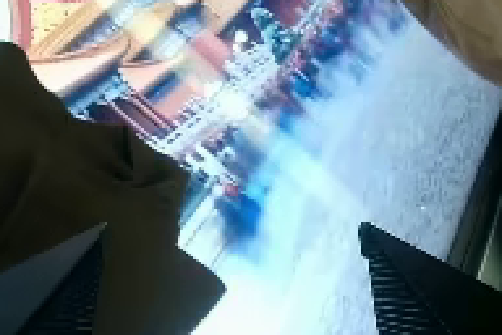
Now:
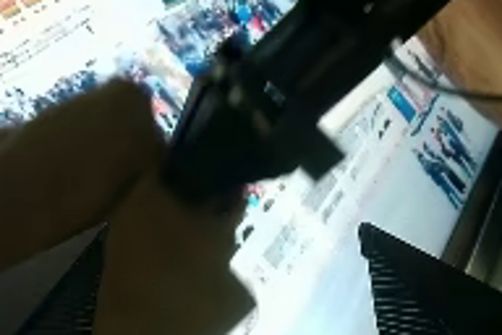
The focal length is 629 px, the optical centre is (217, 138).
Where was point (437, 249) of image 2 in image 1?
[441, 252]
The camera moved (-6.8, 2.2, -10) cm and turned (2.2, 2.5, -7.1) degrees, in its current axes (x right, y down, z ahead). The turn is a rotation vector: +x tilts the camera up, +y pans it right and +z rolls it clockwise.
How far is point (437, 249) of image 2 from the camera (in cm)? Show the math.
Match in image 1: (441, 252)
Lens distortion: small
Corrected for the turn = (441, 252) rotated by (-2.2, -2.5, 7.1) degrees = (395, 300)
Parallax in y = 300 - 249 = 51 px
Pixels from centre = 300 - 138 = 162 px
Depth = (focal length * move down - pixels from centre * move ahead) / parallax = (629 * 2.2 - 162 * (-10)) / 51 = (1383.8 - (-1620)) / 51 = 3003.8 / 51 = 58.9 cm
